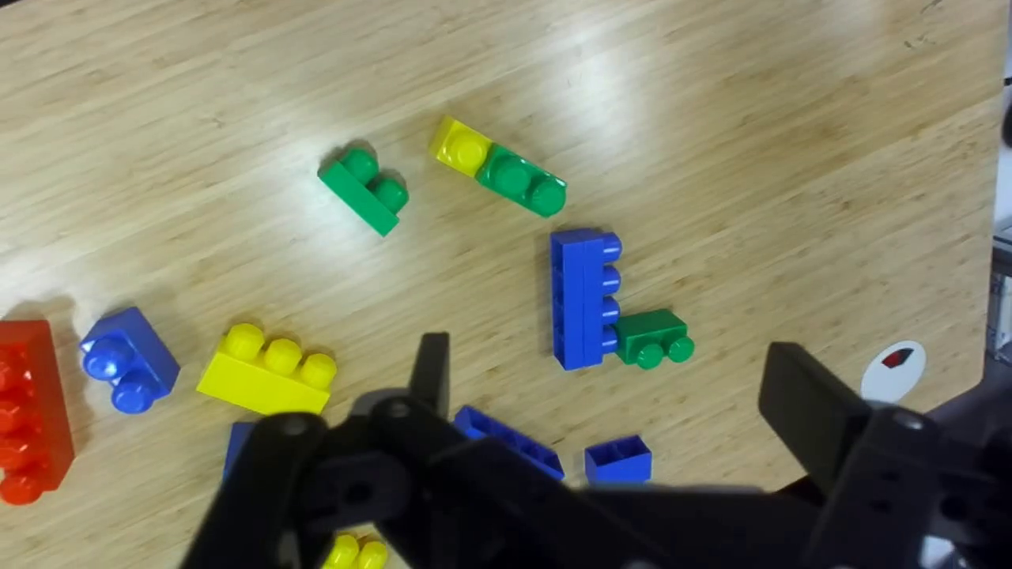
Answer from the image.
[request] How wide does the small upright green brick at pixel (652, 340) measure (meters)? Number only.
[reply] 0.065
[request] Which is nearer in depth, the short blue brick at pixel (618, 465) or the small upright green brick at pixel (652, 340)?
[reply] small upright green brick
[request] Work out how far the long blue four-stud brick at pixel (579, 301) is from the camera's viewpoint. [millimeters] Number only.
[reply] 510
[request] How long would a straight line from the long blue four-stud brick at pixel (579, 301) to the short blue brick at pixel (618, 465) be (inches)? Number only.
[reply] 8.4
